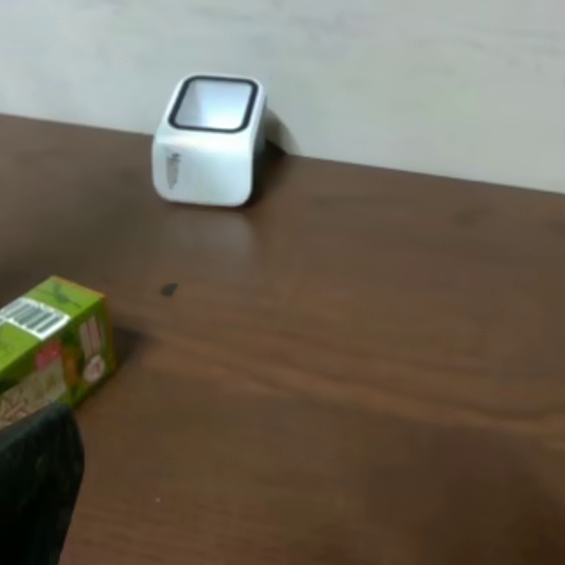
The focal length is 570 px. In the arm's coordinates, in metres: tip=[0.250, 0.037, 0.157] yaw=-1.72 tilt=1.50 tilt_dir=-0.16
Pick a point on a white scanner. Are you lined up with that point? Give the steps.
White scanner: pixel (212, 141)
Where the gripper would land if lowered vertically: below the image
Gap right in the image: about -0.123 m
Gap up in the image: about 0.400 m
Image right, in the arm's axes = (cos(yaw), sin(yaw)) = (cos(-1.72), sin(-1.72)) = (-0.149, -0.989)
Image up, in the arm's axes = (-sin(yaw), cos(yaw)) = (0.989, -0.149)
Move = gap right * image right + gap up * image up = -0.123 * (-0.149, -0.989) + 0.400 * (0.989, -0.149) = (0.414, 0.062) m
New position = tip + move = (0.250, 0.037) + (0.414, 0.062) = (0.664, 0.099) m
Length of the move = sqrt(0.414^2 + 0.062^2) = 0.419 m
Lined up (within 0.02 m)? 0.419 >= 0.02, so no
